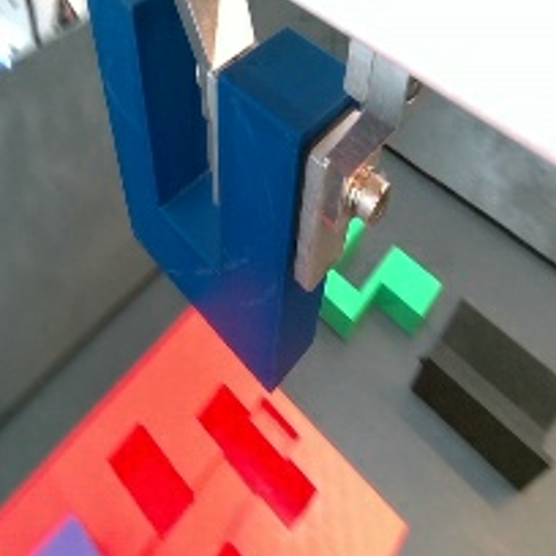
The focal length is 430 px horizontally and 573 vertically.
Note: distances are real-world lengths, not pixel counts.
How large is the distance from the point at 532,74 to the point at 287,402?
0.32m

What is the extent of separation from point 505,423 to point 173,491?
0.29 m

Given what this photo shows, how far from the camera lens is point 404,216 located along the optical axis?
0.56m

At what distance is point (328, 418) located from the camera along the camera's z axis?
41.7cm

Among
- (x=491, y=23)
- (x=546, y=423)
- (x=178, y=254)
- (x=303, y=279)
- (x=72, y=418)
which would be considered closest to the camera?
(x=491, y=23)

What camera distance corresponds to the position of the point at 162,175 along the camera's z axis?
0.617 feet

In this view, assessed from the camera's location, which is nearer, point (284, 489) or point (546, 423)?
point (284, 489)

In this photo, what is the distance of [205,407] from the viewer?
1.174 ft

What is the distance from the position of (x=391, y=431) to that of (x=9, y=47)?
567 mm

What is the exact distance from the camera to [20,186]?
39.2 cm

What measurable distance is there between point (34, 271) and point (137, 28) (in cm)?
31.8

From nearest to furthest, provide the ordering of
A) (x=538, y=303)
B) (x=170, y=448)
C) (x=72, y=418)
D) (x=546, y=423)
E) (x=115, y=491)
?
(x=115, y=491) → (x=170, y=448) → (x=72, y=418) → (x=546, y=423) → (x=538, y=303)

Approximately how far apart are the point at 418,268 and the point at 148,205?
1.165 feet

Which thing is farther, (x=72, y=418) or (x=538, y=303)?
(x=538, y=303)

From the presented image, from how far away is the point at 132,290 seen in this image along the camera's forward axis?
1.521ft

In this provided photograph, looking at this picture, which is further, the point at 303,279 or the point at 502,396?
the point at 502,396

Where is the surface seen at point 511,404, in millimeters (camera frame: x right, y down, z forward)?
(232, 95, 435)

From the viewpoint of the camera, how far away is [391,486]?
1.279 ft

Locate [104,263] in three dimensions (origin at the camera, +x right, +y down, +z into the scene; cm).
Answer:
(-18.4, -1.2, 44.4)

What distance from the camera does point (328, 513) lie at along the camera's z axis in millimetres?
321

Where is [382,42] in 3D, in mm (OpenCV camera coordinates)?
(18, -31, 77)

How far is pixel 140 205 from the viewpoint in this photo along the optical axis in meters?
0.21

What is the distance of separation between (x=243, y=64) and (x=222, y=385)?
266mm
